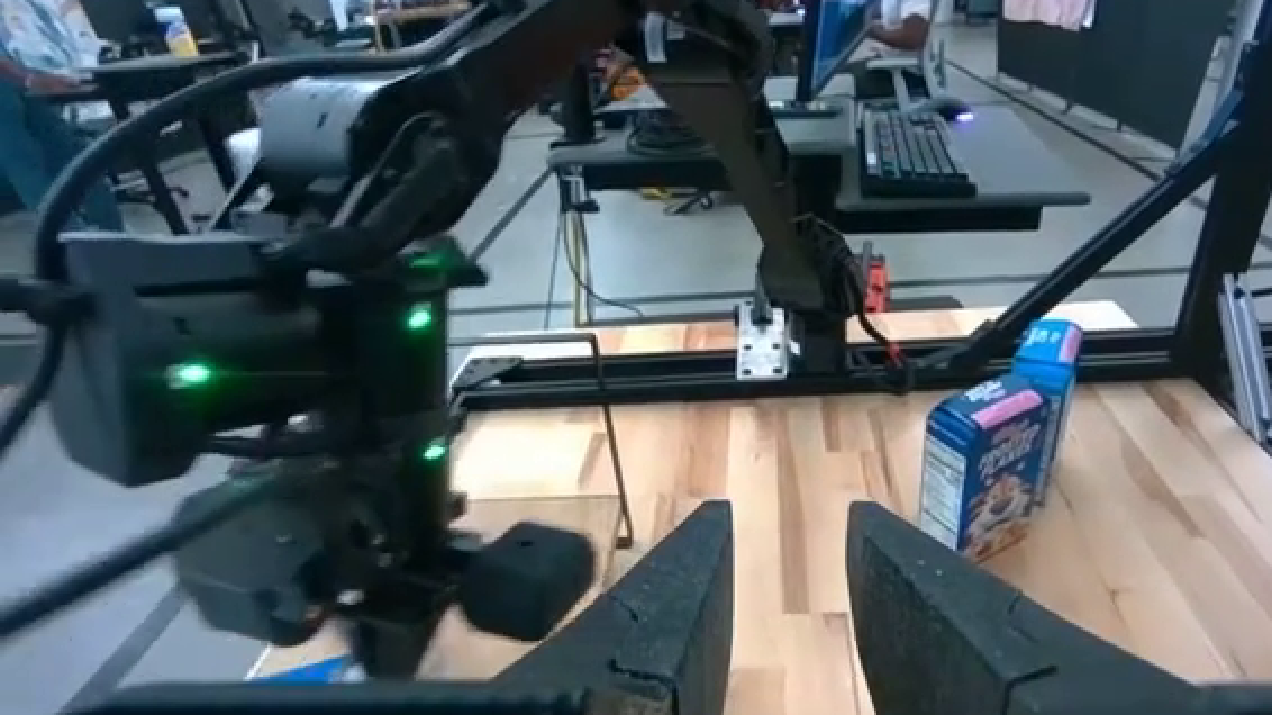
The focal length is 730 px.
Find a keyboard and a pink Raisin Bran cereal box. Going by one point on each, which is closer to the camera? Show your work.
Keyboard: pixel (906, 140), depth: about 118.0 cm
Pink Raisin Bran cereal box: pixel (985, 428), depth: about 45.2 cm
Comparison: 45.2 < 118.0
Closer to the camera: pink Raisin Bran cereal box
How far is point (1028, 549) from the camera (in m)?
0.524
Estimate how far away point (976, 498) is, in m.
0.479
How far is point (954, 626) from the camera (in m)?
0.068
